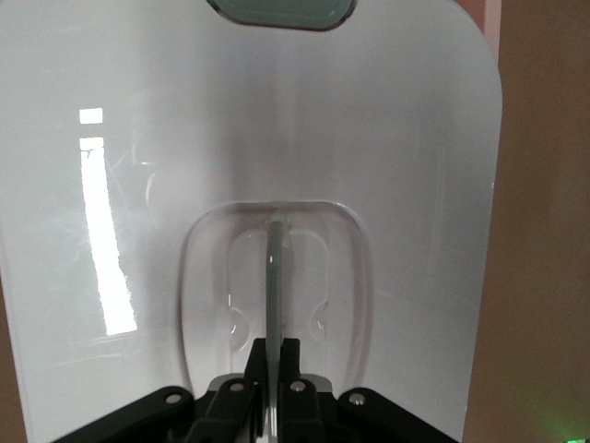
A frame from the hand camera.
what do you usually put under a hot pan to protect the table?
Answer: A trivet
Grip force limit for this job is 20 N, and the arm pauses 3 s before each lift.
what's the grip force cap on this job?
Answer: 20 N
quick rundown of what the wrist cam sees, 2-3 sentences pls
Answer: A glossy white panel with rounded corners fills most of the view, with a bright light reflection on its left side. Black gripper parts come in from the bottom, over a rounded recess in the panel. The surface around it is brown, and there's a grey-green rounded shape at the top edge.
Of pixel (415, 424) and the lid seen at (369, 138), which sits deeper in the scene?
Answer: lid seen at (369, 138)
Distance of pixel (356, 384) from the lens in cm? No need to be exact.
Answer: 24
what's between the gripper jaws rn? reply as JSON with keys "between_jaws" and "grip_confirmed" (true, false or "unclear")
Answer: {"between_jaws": "thin upright grey-green strip", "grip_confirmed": "unclear"}
